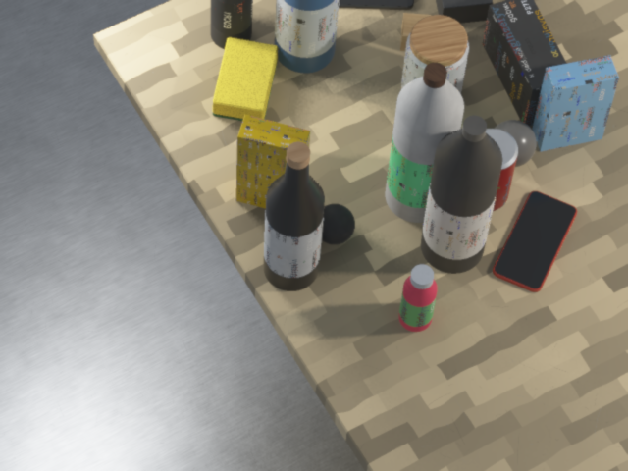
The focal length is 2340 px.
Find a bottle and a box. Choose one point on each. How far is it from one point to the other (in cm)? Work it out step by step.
Bottle: pixel (461, 197), depth ≈ 301.8 cm
Box: pixel (575, 103), depth ≈ 320.4 cm
Difference in the image plane ≈ 21.4 cm
Depth difference = 320.4 - 301.8 = 18.6 cm
Total distance = √(difference in the image plane² + depth difference²) = √(21.4² + 18.6²) = 28.4 cm
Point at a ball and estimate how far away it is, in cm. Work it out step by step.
Location: (338, 224)
Edges: (337, 245), (340, 204)
Span in pixels = √((340 - 337)² + (245 - 204)²) = 41 px
True span ≈ 5.6 cm
Distance from the camera = focal length × true span / span in pixels = 2340 × 5.6 / 41 = 319.6 cm
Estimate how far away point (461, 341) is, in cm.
314.4
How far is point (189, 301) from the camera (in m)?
3.98
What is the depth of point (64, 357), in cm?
391.3
